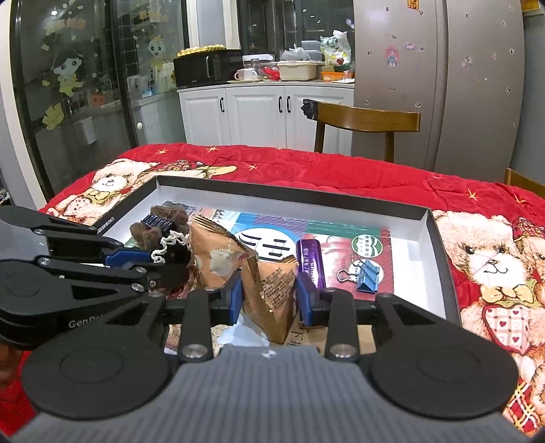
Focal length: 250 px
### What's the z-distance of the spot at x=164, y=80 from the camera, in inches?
roughly 69.8 inches

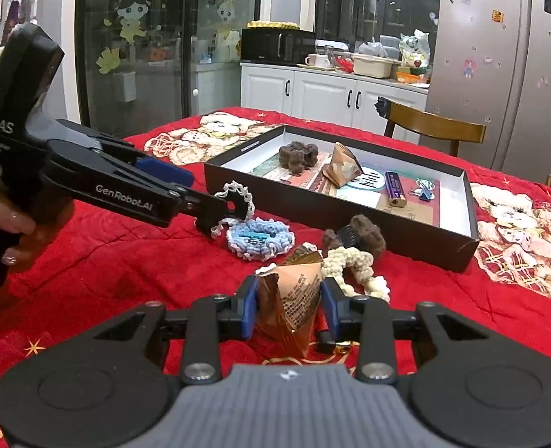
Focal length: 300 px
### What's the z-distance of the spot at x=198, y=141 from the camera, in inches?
roughly 21.7 inches

